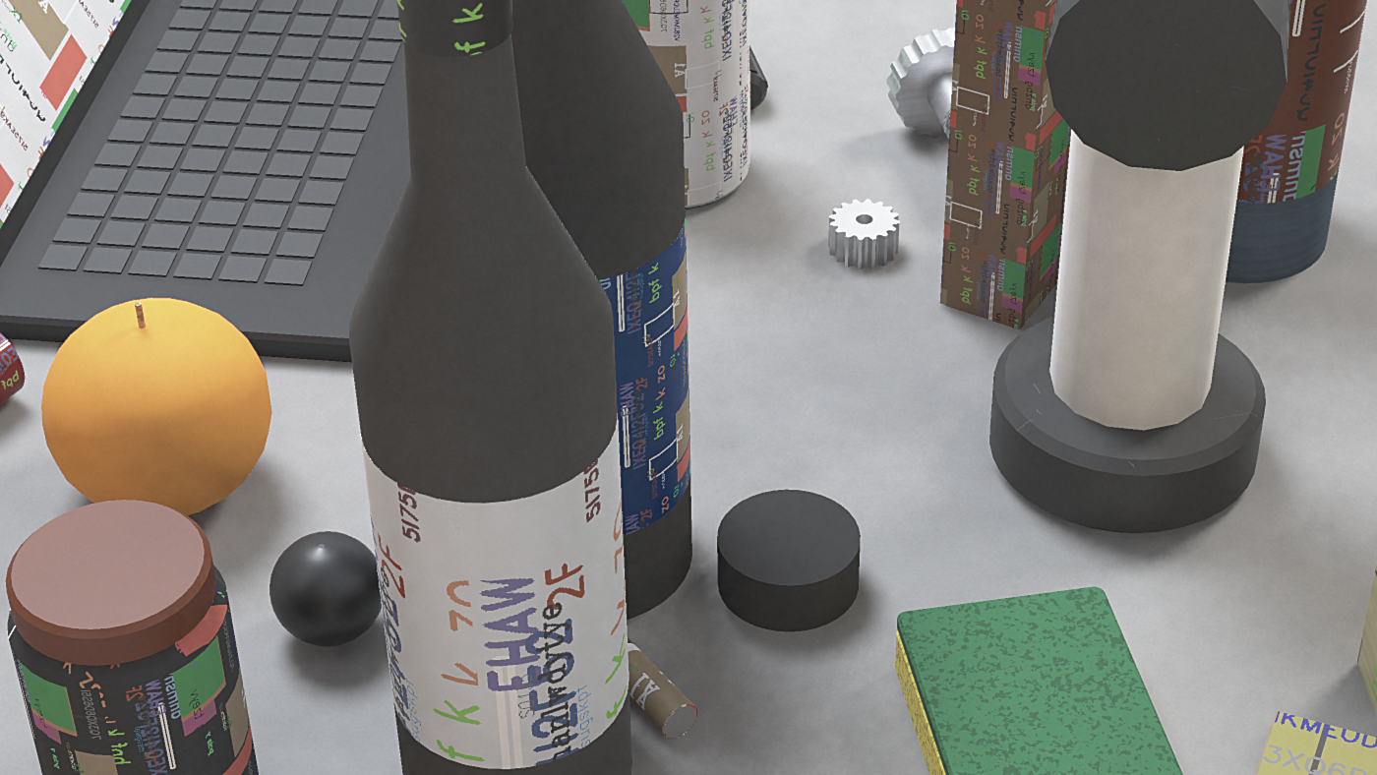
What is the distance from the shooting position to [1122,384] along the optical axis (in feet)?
3.07

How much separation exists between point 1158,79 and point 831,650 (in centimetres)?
22.6

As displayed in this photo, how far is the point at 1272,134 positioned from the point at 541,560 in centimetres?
40.6

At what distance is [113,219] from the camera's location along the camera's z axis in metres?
1.10

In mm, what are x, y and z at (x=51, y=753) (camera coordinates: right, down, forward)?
(-197, 113, 812)

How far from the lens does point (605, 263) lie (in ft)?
2.72

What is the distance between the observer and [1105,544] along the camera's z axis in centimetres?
95.3

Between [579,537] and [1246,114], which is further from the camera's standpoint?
[1246,114]

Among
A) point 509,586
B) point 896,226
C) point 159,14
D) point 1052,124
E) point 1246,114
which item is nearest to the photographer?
point 509,586

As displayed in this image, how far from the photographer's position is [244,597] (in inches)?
36.94

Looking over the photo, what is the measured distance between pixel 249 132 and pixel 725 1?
229 millimetres

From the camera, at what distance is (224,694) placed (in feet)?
2.67

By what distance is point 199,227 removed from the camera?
3.592ft

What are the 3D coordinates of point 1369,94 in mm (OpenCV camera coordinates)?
(307, -132, 1183)

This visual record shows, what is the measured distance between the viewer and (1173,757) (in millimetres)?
835

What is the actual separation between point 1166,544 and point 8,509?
1.401 ft

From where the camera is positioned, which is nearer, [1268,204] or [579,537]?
[579,537]
